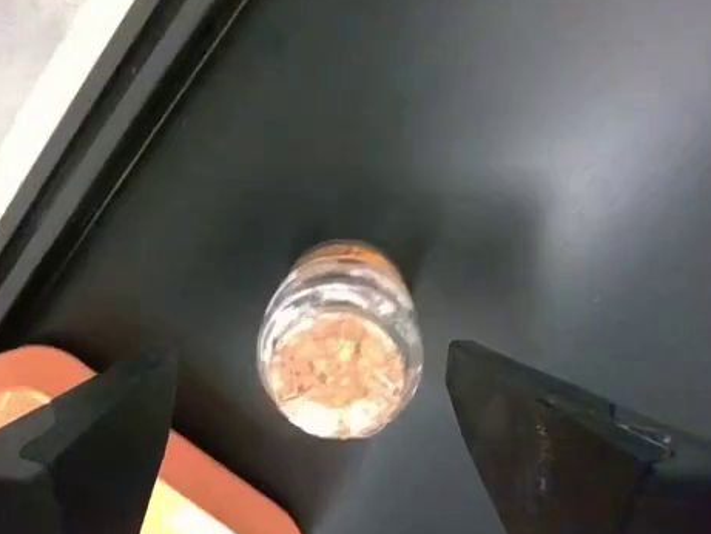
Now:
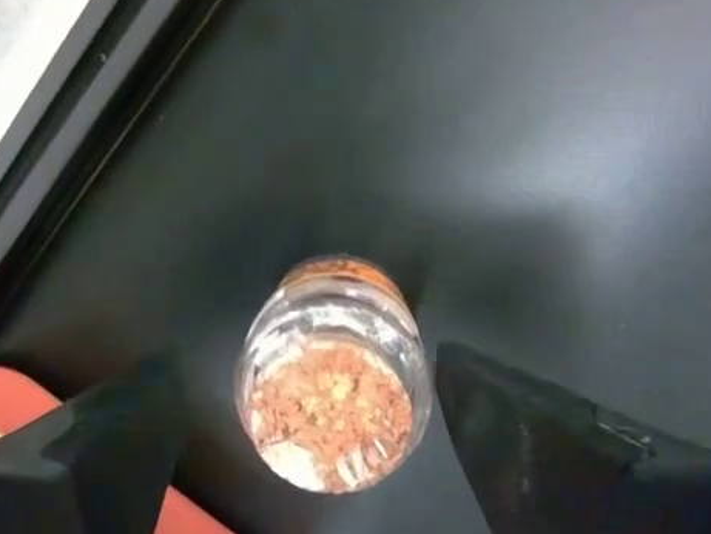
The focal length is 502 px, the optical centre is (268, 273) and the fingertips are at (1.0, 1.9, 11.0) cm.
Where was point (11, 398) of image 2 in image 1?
[56, 371]
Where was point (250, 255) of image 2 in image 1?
[265, 241]
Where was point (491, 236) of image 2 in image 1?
[476, 222]
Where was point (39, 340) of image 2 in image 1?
[77, 321]
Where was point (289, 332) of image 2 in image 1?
[302, 306]
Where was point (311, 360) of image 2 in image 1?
[321, 328]
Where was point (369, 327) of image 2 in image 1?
[369, 302]
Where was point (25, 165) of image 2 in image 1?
[67, 168]
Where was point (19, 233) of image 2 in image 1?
[63, 226]
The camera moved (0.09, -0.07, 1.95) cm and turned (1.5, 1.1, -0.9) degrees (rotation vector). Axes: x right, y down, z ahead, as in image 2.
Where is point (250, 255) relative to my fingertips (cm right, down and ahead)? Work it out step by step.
In image 1: (265, 241)
Lens distortion: small
Without the rotation = (265, 241) rotated by (-1.5, -1.1, 0.9) degrees = (256, 254)
Shift in x = 256 - 250 = 6 px, too small to triangulate
Depth: about 14.6 cm
Right of the camera = (x - centre x) * depth / focal length = (250 - 268) * 14.6 / 502 = -0.5 cm
Down from the camera = (y - centre y) * depth / focal length = (255 - 273) * 14.6 / 502 = -0.5 cm
Offset = (right, down, depth) - fingertips = (-0.5, -0.5, 14.6) - (1.0, 1.9, 11.0) = (-1.5, -2.4, 3.6) cm
Would the fingertips close on that exact spot? no
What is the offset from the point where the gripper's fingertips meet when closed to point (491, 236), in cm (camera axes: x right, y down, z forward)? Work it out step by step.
In image 1: (476, 222)
Lens distortion: small
Without the rotation = (476, 222) rotated by (-1.5, -1.1, 0.9) degrees = (465, 239)
Shift in x = 465 - 491 = -26 px
Pixels from centre = 465 - 268 = 197 px
Depth = (focal length * move right - pixels from centre * move ahead) / shift = (502 * 0.09 - 197 * 1.95) / (-26) = (45.18 - 384.15) / (-26) = -338.97 / (-26) = 13.0 cm
Right of the camera = (x - centre x) * depth / focal length = (491 - 268) * 13.0 / 502 = 5.8 cm
Down from the camera = (y - centre y) * depth / focal length = (236 - 273) * 13.0 / 502 = -1.0 cm
Offset = (right, down, depth) - fingertips = (5.8, -1.0, 13.0) - (1.0, 1.9, 11.0) = (4.8, -2.9, 2.0) cm
Would the fingertips close on that exact spot? no
